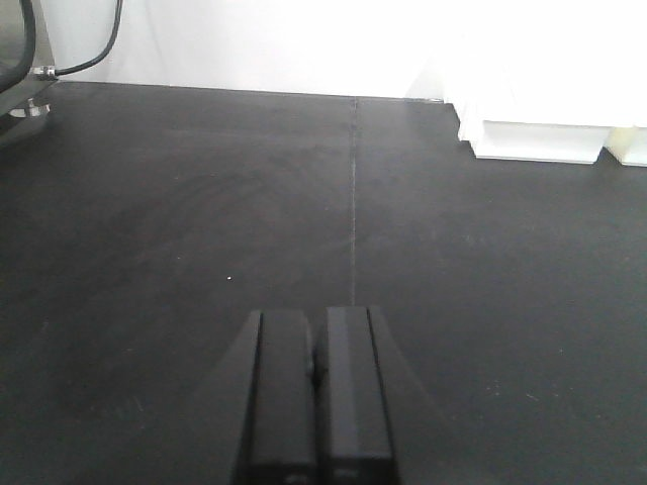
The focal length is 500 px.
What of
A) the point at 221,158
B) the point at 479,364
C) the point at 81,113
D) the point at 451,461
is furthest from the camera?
the point at 81,113

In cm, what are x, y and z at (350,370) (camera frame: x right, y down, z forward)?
(0.7, 2.7, 9.0)

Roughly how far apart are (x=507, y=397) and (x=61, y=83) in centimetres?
74.6

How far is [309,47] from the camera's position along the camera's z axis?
720 millimetres

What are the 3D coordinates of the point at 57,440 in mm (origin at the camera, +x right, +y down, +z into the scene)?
(-134, 114, 262)

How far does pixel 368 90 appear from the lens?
0.745 m

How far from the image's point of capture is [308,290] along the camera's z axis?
0.367 meters

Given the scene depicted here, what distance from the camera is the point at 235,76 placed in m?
0.751

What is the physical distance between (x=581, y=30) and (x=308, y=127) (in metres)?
0.394

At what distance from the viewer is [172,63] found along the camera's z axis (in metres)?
0.748

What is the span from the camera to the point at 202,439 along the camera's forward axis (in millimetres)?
70

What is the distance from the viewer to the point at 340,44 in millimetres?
714

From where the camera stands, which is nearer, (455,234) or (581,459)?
(581,459)

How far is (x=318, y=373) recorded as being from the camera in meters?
0.093

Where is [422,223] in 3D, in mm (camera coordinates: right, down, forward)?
(98, 2, 449)

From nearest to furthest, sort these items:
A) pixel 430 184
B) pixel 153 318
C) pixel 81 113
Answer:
pixel 153 318 < pixel 430 184 < pixel 81 113

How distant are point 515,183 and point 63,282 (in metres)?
0.428

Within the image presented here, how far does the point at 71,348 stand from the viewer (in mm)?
316

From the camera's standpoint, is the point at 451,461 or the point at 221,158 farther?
the point at 221,158

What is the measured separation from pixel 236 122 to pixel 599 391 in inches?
19.40

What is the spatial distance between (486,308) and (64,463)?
27.6 cm

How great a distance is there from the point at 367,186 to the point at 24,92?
0.430 m

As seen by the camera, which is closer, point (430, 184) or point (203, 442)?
point (203, 442)
